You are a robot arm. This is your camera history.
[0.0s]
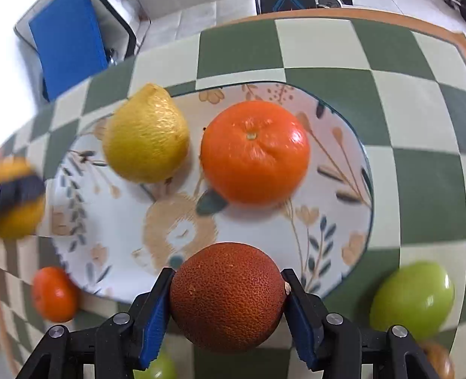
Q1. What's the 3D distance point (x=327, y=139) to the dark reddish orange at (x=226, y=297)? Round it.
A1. It comes to 4 in.

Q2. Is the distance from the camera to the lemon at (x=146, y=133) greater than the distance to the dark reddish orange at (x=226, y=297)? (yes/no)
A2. yes

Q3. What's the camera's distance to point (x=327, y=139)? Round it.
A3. It's about 5 in away.

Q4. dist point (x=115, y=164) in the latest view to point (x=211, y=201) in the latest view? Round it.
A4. The distance is about 3 in.

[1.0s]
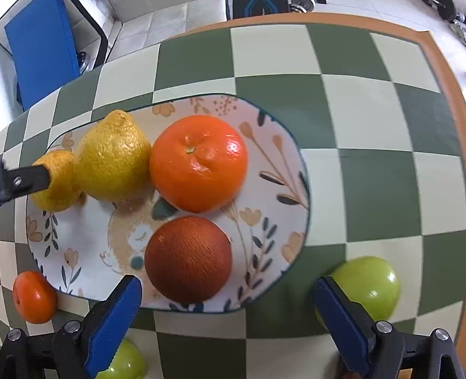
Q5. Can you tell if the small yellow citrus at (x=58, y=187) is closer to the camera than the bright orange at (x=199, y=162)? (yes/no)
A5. no

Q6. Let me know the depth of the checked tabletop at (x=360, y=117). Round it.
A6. Its depth is about 7 in.

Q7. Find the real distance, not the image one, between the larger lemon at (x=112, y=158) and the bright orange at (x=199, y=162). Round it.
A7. Just about 2 in.

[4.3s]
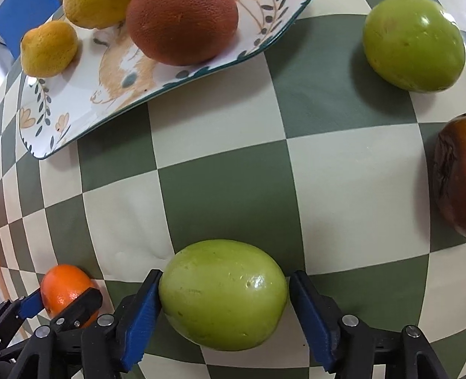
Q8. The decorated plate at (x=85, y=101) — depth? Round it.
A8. Looks like 6 in.

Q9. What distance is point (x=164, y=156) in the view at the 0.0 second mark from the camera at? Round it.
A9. About 5 in from the camera.

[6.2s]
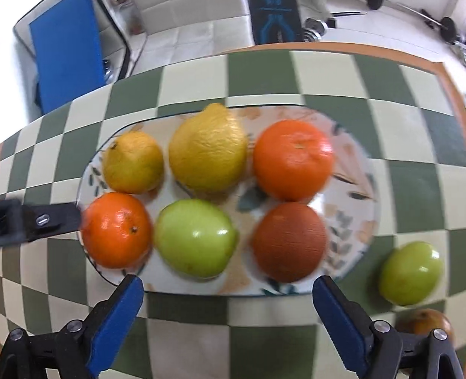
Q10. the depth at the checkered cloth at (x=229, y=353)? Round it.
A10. Maybe 7 in.

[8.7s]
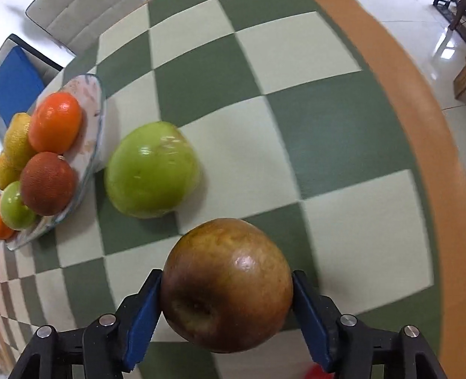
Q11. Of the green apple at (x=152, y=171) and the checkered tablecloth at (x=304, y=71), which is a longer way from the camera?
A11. The more distant is the checkered tablecloth.

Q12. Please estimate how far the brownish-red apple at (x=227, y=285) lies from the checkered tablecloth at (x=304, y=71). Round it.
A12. Somewhere around 6 in.

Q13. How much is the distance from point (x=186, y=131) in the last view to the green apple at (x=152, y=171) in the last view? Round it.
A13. Best guess: 2 in.

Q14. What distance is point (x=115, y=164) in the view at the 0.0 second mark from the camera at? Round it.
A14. Looks like 5 in.

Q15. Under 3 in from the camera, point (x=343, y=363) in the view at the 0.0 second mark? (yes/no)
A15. yes

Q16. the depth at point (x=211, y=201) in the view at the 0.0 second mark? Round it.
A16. Estimated at 6 in.

